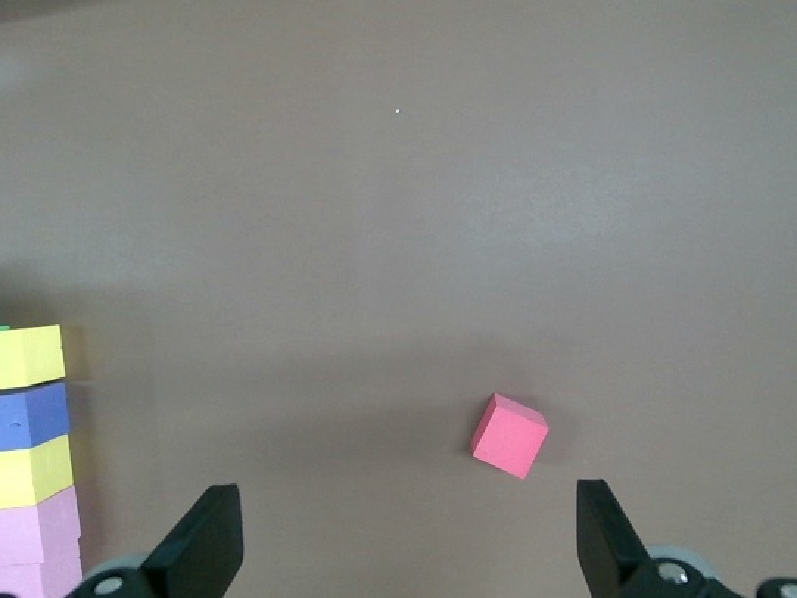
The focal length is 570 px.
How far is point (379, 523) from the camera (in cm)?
65.6
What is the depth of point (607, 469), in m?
0.642
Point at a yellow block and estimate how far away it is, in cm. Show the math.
Pixel: (16, 477)
Opposite edges: (19, 449), (31, 504)
Apparent size = sqrt((31 - 19)**2 + (504 - 449)**2) = 56 px
Physical size ~ 6.1 cm
Distance from the camera = focal length * physical size / apparent size = 570 * 6.1 / 56 = 62.1 cm
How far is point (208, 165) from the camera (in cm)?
65.0
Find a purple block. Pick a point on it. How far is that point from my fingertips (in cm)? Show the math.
Where the fingertips would meet: at (409, 492), depth ~ 16.4 cm
Purple block: at (25, 419), depth ~ 60.5 cm
Forward = object depth - fingertip depth = 60.5 - 16.4 = 44.1 cm
Right of the fingertips ~ -44.1 cm
Down from the fingertips ~ 8.4 cm
Distance = sqrt(forward**2 + right**2 + down**2) = sqrt(44.1**2 + (-44.1)**2 + 8.4**2) = 62.9 cm
